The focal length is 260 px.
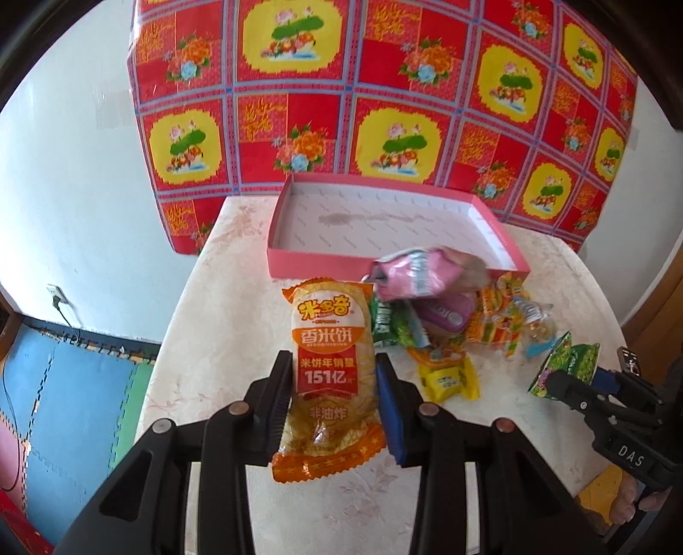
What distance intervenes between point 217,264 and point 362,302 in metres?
0.17

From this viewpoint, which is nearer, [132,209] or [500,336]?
[500,336]

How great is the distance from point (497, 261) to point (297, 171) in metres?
0.29

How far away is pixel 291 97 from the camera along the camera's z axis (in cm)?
25.3

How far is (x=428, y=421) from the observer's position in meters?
0.07

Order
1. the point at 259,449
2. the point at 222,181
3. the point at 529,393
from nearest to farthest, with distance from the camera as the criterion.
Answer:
1. the point at 259,449
2. the point at 529,393
3. the point at 222,181

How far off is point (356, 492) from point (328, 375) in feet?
0.28

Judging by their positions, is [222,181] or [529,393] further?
[222,181]

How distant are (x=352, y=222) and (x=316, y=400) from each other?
0.24 meters

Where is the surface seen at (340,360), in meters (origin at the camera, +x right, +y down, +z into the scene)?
(0.004, 0.029, 0.108)

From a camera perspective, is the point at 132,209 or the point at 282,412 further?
the point at 132,209

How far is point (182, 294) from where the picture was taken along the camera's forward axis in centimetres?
21.2

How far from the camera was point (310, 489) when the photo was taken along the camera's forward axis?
0.393 feet

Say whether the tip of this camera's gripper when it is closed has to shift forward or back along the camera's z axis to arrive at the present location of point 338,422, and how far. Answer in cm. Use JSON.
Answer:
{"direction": "back", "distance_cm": 3.6}

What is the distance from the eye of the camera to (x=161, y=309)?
54.0 cm

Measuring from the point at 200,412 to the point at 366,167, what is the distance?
0.34 metres

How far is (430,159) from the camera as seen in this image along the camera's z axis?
312 millimetres

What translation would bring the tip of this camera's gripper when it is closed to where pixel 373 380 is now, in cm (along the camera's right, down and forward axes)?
(1.8, 0.3, -2.6)

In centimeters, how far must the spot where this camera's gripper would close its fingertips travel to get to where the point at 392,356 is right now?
7.6

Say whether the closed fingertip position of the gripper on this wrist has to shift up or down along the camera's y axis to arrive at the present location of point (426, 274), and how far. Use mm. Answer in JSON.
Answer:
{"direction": "up", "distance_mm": 44}

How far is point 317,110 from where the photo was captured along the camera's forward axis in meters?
0.27

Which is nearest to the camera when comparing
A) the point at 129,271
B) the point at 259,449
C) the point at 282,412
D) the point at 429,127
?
the point at 259,449

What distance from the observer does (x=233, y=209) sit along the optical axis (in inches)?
12.24

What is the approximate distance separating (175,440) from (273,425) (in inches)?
1.31

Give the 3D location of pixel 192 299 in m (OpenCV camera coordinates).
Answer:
(-0.122, 0.007, 0.208)

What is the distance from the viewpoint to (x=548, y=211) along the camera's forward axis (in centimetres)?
34.5

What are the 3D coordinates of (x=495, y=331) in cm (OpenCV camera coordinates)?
(13.4, 3.3, 18.0)
